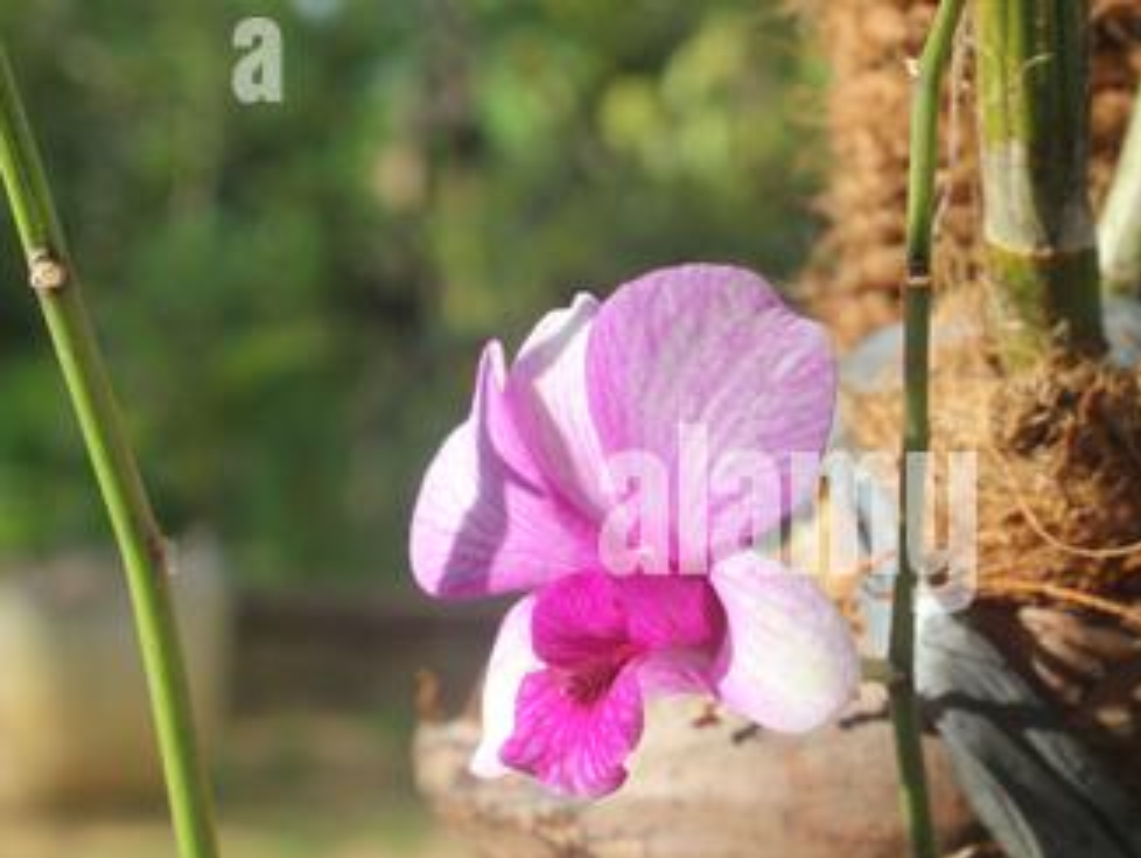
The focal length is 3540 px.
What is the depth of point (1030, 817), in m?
0.54
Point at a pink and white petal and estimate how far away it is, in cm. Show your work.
Location: (712, 390)
Edges: (656, 271), (775, 520)
Span in pixels = sqrt((775 - 656)^2 + (520 - 271)^2) = 276 px
Actual span ≈ 3.3 cm
Depth = focal length * actual span / span in pixels = 3540 * 3.3 / 276 = 42.3 cm
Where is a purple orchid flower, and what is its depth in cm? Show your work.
Location: (642, 569)
Edges: (579, 793), (698, 267)
Span in pixels = sqrt((698 - 579)^2 + (793 - 267)^2) = 539 px
Actual span ≈ 6.5 cm
Depth = focal length * actual span / span in pixels = 3540 * 6.5 / 539 = 42.7 cm
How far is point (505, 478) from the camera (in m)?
0.43
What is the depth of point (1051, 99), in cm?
50.2
